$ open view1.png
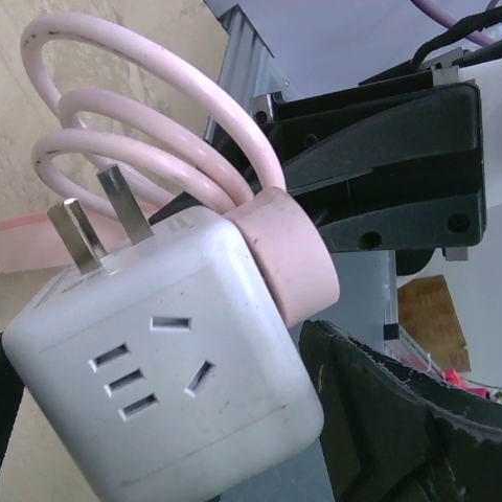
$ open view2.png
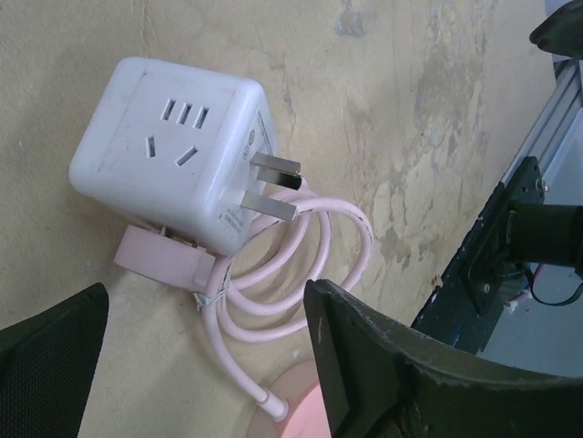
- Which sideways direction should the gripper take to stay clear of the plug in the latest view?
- right
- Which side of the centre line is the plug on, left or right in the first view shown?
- left
